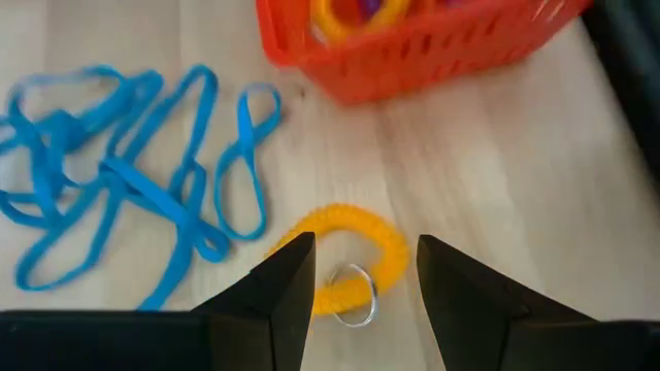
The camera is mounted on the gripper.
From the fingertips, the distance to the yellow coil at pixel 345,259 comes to 42 millimetres.
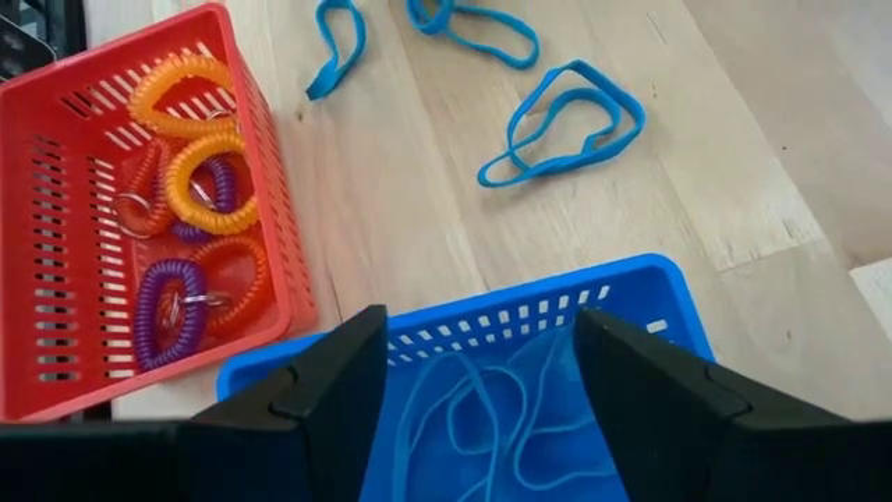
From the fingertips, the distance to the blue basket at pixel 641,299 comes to 70 millimetres.
